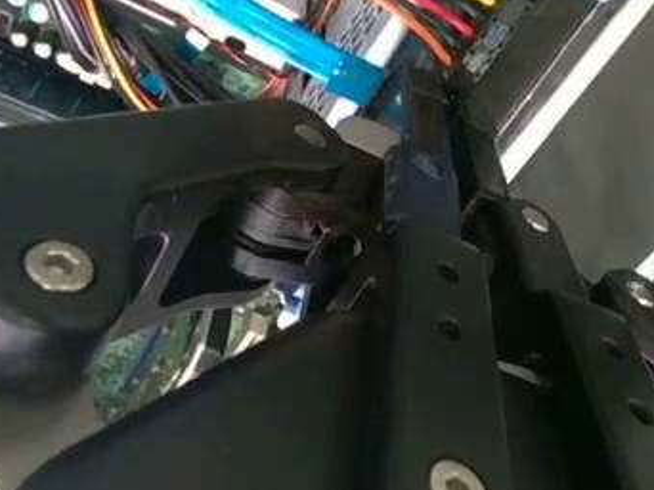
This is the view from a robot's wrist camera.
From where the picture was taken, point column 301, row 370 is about 0.079 m away.
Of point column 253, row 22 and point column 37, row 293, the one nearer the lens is point column 37, row 293.
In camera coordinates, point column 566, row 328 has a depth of 0.092 m.
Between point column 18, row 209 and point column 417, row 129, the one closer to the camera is point column 18, row 209.
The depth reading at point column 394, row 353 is 0.076 m.
